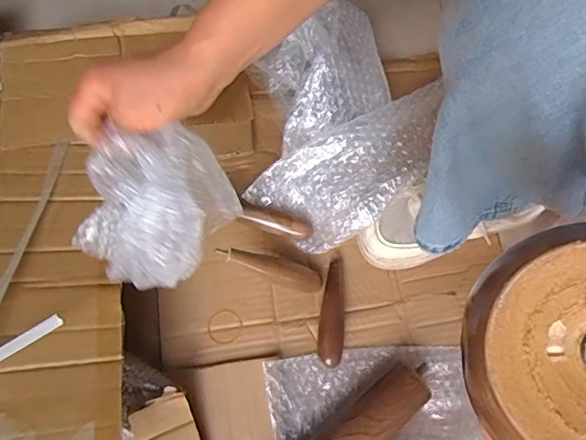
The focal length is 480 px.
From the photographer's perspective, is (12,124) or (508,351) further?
(12,124)

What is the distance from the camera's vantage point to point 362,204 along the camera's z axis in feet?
1.77

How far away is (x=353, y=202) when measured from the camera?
545mm

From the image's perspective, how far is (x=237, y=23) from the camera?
335mm

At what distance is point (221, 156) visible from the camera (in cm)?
61.3

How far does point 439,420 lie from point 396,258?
185 millimetres

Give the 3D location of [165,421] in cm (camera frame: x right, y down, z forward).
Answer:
(-13.1, 20.7, 48.7)

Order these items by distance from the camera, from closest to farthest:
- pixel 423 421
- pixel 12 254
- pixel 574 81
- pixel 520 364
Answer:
pixel 520 364 < pixel 574 81 < pixel 12 254 < pixel 423 421

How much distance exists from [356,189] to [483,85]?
334 mm

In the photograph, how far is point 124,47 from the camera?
571 mm

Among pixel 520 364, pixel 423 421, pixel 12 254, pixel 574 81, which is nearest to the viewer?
pixel 520 364

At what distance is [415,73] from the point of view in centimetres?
68.0

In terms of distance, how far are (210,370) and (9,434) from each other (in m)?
0.20

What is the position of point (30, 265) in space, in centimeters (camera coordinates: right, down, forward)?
(-25.6, 4.5, 46.6)

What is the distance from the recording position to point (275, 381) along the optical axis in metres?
0.52

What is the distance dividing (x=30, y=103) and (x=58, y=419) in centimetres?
33.3

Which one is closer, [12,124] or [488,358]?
[488,358]

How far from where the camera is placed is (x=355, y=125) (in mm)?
550

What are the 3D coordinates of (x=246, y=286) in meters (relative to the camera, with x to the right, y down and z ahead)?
(-0.056, 0.080, 0.571)

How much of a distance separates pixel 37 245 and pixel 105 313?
97 mm

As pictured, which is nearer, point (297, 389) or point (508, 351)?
point (508, 351)

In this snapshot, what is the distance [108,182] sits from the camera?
340 mm

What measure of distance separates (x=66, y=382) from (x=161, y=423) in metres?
0.11
